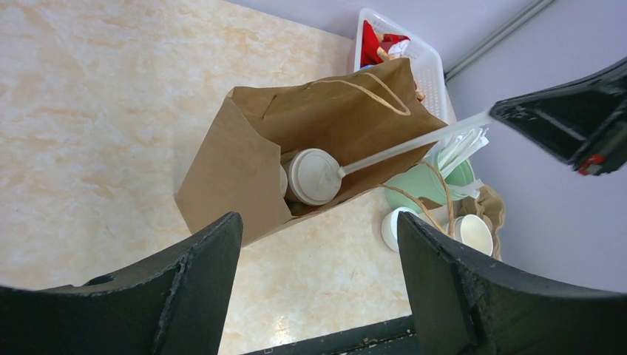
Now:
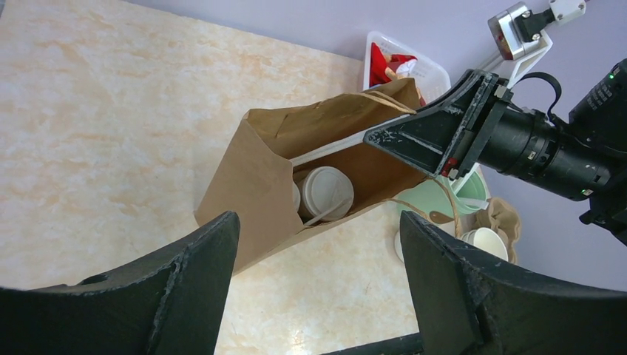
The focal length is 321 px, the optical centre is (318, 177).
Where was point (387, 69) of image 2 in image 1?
[379, 49]
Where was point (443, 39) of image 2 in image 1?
[436, 20]
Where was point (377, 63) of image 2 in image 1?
[369, 42]
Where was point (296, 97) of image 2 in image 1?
[284, 75]
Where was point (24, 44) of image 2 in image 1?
out of view
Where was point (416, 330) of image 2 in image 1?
[401, 315]
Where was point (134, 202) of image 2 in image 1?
[109, 183]
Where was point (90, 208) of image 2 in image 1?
[60, 189]
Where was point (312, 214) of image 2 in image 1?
[298, 198]
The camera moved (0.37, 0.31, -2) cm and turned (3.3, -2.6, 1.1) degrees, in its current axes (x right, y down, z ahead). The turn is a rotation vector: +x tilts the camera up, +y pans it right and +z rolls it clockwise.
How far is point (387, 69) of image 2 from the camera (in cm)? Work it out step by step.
In image 1: (379, 49)
Lens distortion: small
Without the rotation = (379, 49) rotated by (-3.3, 2.6, -1.1) degrees = (391, 68)
Shift in x = 391 - 387 = 4 px, too small to triangulate
Estimated depth: about 73.4 cm
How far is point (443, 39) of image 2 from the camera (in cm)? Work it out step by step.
In image 1: (436, 20)
Lens distortion: small
Without the rotation = (436, 20) rotated by (-3.3, 2.6, -1.1) degrees = (447, 37)
Shift in x = 447 - 443 = 4 px, too small to triangulate
Estimated depth: about 88.7 cm
